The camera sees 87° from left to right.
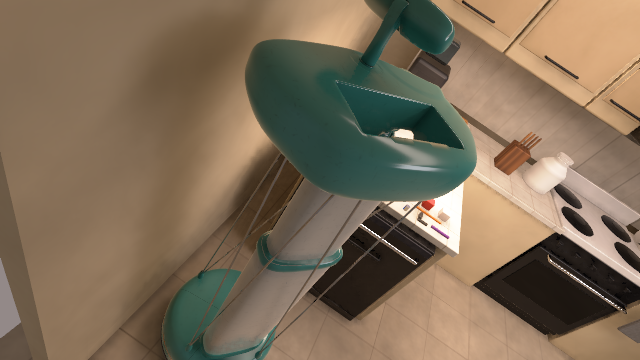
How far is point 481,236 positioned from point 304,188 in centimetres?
220.6

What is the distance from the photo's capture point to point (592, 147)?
109.58 inches

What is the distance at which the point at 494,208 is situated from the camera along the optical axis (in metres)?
2.42

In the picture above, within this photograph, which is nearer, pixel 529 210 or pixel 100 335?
pixel 100 335

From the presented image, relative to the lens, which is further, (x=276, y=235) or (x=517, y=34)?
(x=517, y=34)

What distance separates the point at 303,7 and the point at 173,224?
3.163ft

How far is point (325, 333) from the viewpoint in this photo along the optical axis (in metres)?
2.01

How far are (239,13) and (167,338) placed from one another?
4.550 ft

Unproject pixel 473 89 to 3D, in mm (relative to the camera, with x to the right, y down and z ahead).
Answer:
(1323, -780, 2897)

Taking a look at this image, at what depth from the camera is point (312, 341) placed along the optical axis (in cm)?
194.1

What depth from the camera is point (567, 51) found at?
85.23 inches

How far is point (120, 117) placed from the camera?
0.67 m

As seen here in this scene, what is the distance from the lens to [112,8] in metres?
0.51

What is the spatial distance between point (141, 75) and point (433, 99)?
68.2 centimetres

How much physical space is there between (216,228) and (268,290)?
1.17 meters

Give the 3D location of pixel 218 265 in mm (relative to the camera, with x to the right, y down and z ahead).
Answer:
(-603, 508, 1997)

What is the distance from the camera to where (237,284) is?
3.750ft

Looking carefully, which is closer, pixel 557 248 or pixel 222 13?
pixel 222 13

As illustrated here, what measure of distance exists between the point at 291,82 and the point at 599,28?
7.849 feet

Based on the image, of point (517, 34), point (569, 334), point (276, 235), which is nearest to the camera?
point (276, 235)

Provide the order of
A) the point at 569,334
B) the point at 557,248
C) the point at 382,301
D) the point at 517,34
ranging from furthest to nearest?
1. the point at 569,334
2. the point at 557,248
3. the point at 517,34
4. the point at 382,301

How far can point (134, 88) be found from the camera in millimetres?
659

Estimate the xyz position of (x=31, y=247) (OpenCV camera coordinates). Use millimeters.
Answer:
(-581, 136, 677)
